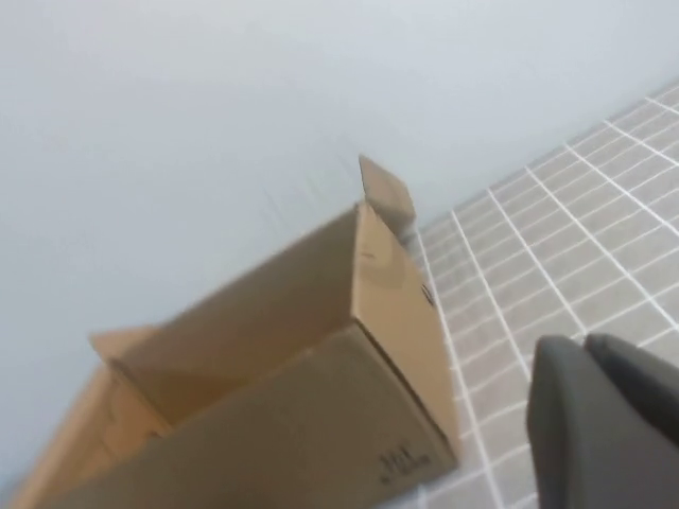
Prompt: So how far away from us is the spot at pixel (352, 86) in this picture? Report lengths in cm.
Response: About 71.0 cm from the camera.

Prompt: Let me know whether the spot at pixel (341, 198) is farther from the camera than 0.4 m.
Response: yes

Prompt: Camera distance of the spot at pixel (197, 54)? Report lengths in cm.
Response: Its depth is about 69.1 cm.

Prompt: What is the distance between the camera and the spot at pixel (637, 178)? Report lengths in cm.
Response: 58.9 cm, roughly.

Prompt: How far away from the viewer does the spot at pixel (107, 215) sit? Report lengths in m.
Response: Its depth is about 0.781 m.

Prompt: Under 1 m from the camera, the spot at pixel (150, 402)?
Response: yes

